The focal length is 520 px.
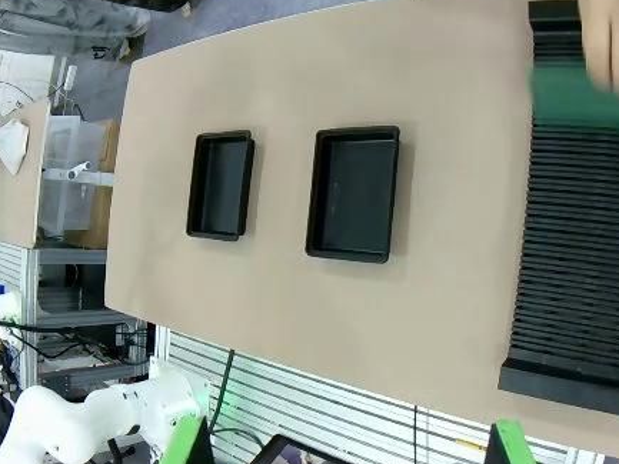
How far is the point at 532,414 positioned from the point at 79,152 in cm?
214.8

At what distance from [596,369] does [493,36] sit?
1.475 feet

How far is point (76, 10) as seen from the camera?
2.299 m

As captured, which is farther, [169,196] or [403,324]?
[169,196]

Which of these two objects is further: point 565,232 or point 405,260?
point 405,260

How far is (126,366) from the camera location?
227.2 cm

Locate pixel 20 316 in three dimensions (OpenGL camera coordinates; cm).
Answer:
(-118.9, -31.4, -184.7)

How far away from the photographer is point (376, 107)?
2.422ft

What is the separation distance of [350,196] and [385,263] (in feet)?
0.420

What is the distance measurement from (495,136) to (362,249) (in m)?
0.249

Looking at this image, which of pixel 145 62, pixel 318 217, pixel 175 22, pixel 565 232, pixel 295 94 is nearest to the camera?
pixel 565 232

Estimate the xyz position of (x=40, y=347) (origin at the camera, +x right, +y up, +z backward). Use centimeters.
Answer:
(-128.6, -51.6, -215.8)

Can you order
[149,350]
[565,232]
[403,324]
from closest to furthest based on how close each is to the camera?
[565,232]
[403,324]
[149,350]

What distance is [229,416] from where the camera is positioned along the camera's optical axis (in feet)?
3.553

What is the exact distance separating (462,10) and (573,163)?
0.916 ft

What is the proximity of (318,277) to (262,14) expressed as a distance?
172.8 cm

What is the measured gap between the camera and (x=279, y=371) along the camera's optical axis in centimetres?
99.8

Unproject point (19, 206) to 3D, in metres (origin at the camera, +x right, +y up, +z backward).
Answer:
(-1.206, 0.133, -1.895)

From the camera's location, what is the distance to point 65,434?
33.02 inches

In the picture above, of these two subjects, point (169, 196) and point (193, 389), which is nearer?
point (169, 196)

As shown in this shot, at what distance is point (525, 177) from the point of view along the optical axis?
598mm

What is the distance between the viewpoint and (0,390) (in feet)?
6.272

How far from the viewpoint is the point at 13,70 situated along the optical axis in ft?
10.027
